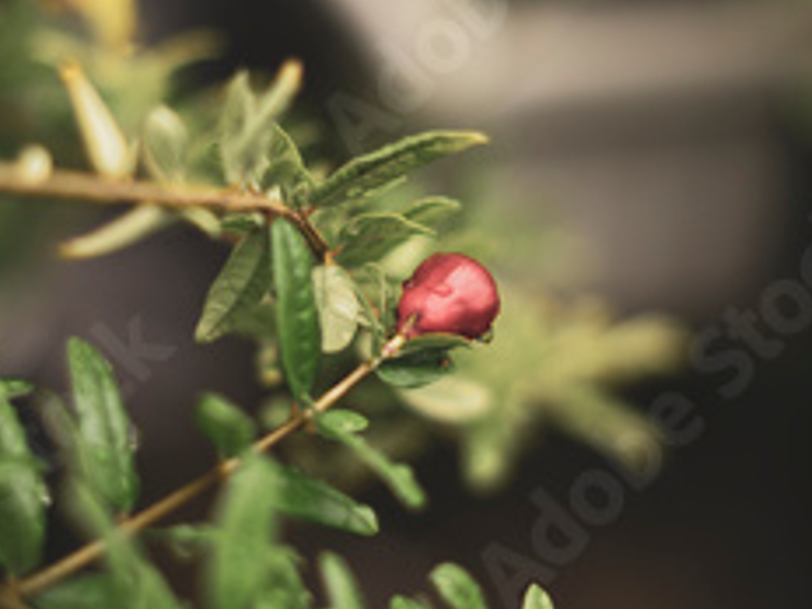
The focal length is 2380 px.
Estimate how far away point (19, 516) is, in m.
0.367
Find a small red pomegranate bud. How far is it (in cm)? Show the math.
Position in the image: (449, 299)
Opposite edges: (397, 313), (495, 288)
Size in the image = sqrt((495 - 397)**2 + (313 - 288)**2) = 101 px
Physical size ~ 1.7 cm
Distance from the camera = focal length * physical size / size in the image = 2380 * 1.7 / 101 = 40.1 cm
